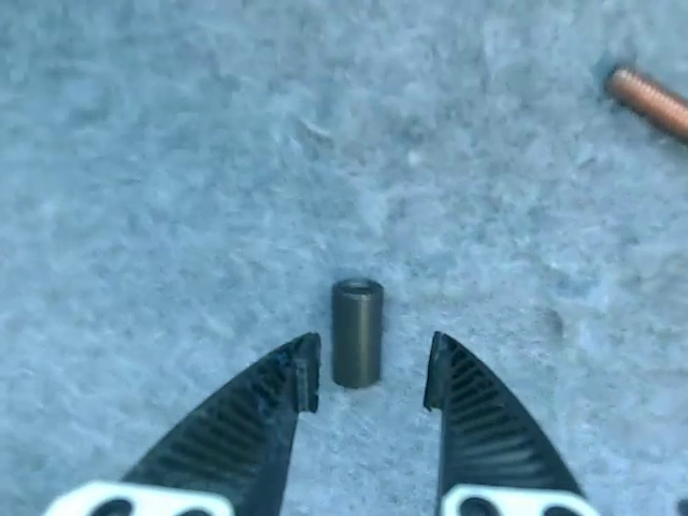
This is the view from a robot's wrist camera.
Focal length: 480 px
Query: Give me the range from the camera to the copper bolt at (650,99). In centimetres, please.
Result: Approx. 13.5 centimetres
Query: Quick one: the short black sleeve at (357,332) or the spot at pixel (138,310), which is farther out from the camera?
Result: The spot at pixel (138,310)
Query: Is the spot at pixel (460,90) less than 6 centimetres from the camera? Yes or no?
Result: No
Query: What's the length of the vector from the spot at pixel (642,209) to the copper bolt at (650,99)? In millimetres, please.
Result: Approx. 33 millimetres
